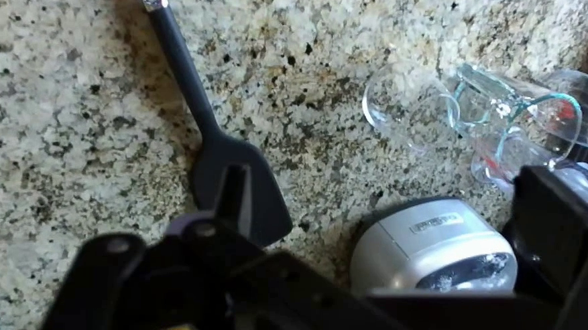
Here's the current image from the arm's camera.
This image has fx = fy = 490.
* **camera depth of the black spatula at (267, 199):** 0.587 m
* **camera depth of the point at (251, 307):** 0.093 m
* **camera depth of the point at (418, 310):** 0.094 m
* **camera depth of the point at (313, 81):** 0.548 m
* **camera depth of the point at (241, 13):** 0.475 m
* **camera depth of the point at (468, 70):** 0.564 m
